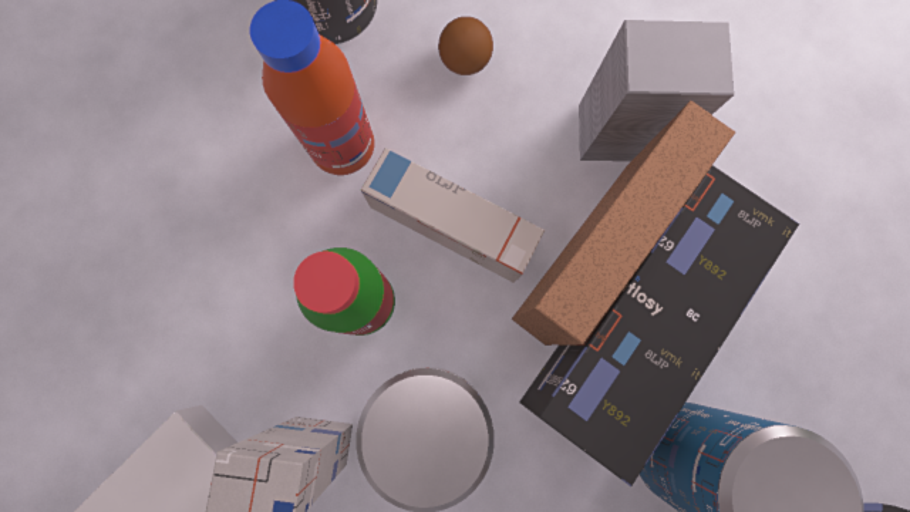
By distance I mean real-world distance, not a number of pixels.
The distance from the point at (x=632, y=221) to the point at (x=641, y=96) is 0.072 m.
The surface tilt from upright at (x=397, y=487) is 90°.
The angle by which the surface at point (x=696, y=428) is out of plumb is 0°.
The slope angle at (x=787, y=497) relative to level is 0°.
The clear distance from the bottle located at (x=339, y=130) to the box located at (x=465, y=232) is 0.018 m.
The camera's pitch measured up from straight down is 10°.
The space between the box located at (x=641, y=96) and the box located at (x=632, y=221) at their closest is 0.003 m.
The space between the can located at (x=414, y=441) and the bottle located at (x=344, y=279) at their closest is 0.032 m.
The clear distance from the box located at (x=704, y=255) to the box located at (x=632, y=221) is 0.004 m.
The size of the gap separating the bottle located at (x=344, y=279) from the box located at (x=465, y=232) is 0.038 m.
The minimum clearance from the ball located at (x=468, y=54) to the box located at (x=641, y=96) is 0.072 m.
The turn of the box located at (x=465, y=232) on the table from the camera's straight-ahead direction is 66°.
